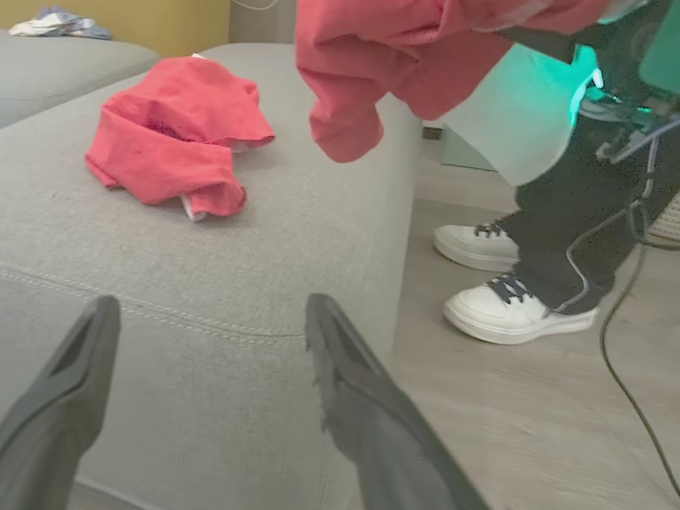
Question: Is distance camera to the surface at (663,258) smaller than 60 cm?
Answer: no

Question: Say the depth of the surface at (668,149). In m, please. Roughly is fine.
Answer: 0.70 m

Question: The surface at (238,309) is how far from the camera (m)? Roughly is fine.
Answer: 0.34 m

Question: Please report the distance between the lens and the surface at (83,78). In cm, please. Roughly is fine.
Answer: 84 cm

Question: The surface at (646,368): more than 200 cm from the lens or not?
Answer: no

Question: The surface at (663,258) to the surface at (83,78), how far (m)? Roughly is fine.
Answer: 1.37 m

